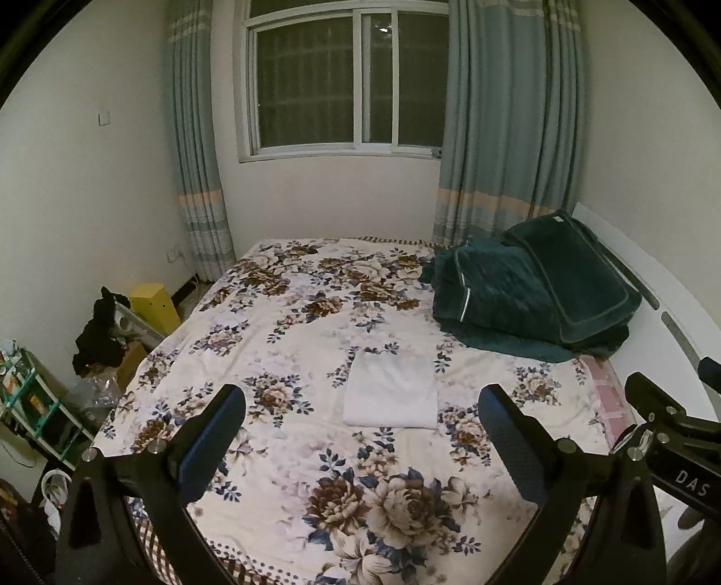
For this image, is the spot at pixel [237, 204] less than 0.81 m away from the camera?
nope

Estimate the distance between the camera and the spot at pixel [453, 119]. Answer in m. Leave out the unit.
1.23

the spot at pixel [129, 225] further from lens than the spot at pixel [482, 87]
yep

closer one? the spot at pixel [500, 167] / the spot at pixel [175, 321]
spot at pixel [500, 167]

Between the spot at pixel [175, 321] and the spot at pixel [583, 216], what's the distance, in m? Leave out the unit.
2.59

Report the depth value at the spot at pixel [583, 216]. Answer in m. Leave out the unit.
1.20

